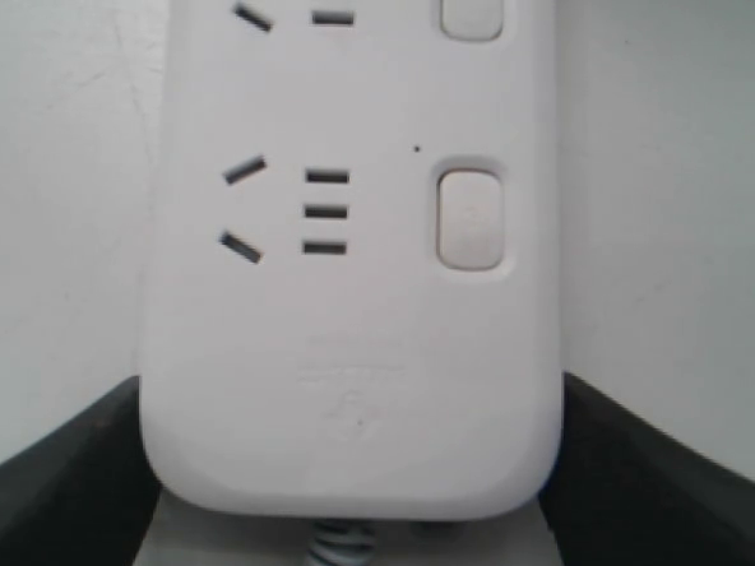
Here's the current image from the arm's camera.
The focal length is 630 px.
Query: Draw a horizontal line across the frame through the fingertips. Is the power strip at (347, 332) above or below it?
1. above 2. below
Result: 1
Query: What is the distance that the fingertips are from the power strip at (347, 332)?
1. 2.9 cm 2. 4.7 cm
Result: 1
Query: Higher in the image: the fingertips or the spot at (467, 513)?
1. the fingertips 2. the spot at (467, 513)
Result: 1
